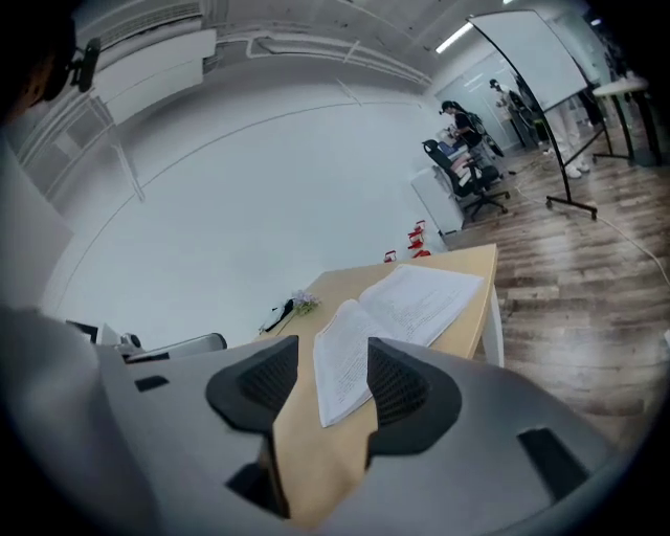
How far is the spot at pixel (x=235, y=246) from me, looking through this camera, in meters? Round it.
~0.92 m.

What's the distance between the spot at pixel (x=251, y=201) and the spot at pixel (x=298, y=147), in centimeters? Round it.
~68 cm.

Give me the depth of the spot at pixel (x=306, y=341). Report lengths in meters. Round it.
~0.47 m.

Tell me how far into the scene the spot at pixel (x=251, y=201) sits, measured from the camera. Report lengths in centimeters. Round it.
~99 cm.

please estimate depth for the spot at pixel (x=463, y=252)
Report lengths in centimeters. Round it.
~31 cm.

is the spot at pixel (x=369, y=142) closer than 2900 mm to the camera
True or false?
True.

